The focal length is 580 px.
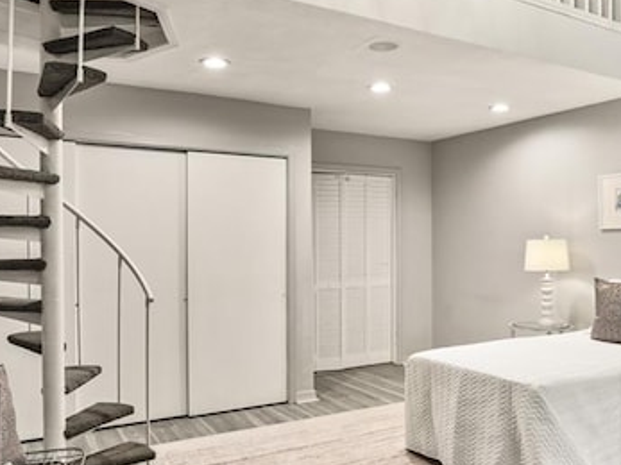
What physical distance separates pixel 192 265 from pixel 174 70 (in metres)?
1.36

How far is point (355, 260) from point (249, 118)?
76.5 inches

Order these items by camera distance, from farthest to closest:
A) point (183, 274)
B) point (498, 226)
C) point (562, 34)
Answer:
point (498, 226)
point (183, 274)
point (562, 34)

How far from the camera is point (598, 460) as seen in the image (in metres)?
2.72

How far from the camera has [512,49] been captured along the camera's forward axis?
10.6 ft

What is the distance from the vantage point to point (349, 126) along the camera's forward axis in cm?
533

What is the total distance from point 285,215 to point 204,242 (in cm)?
67

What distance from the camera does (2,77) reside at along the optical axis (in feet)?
12.1

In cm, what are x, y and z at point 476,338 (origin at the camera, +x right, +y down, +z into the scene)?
(161, 103, 552)

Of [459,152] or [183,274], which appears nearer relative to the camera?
[183,274]

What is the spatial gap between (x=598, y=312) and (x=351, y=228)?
257 cm

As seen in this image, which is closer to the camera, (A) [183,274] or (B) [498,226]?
(A) [183,274]

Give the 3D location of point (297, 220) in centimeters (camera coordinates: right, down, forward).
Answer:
(-9, -9, 458)

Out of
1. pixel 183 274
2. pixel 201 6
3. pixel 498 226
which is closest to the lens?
pixel 201 6

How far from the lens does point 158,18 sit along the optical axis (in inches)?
109

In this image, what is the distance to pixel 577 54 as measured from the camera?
11.5 ft

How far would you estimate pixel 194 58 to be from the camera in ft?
11.1

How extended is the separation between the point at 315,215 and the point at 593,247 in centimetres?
244

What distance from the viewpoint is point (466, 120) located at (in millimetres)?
5063

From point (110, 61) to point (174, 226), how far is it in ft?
4.00

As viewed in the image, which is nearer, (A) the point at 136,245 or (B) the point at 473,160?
(A) the point at 136,245

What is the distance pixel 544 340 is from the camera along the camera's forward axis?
354 cm

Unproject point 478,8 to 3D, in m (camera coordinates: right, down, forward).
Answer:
(0.91, -1.21, 3.11)
